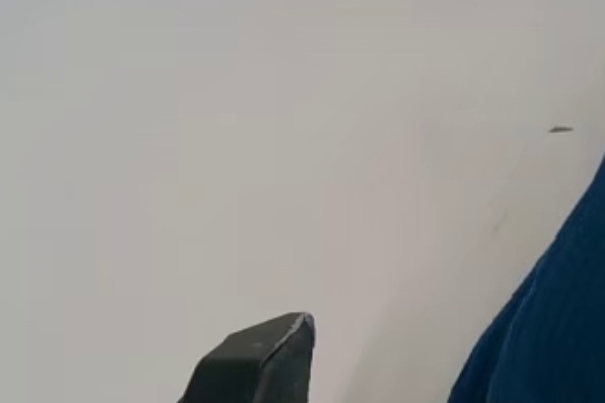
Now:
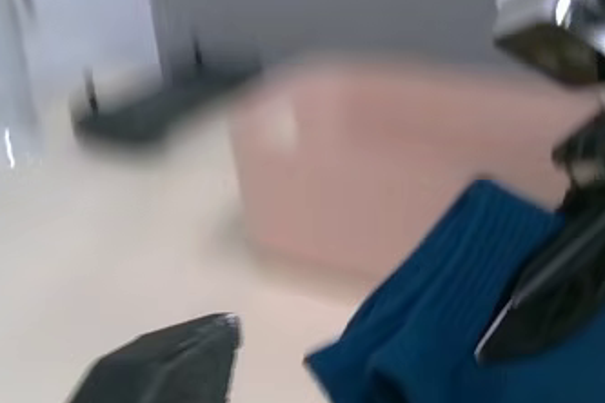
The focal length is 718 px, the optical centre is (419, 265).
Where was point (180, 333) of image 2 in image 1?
on the gripper
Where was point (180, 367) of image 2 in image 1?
on the gripper
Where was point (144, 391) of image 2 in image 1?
on the gripper
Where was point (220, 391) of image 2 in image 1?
on the gripper
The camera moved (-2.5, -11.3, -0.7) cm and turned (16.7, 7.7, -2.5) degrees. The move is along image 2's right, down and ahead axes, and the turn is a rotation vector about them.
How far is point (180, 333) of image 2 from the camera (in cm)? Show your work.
In image 1: it moves with the camera, so can't triangulate
Depth by eye ≈ 8.8 cm
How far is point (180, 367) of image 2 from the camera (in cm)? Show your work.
In image 1: it moves with the camera, so can't triangulate
Depth by eye ≈ 7.9 cm
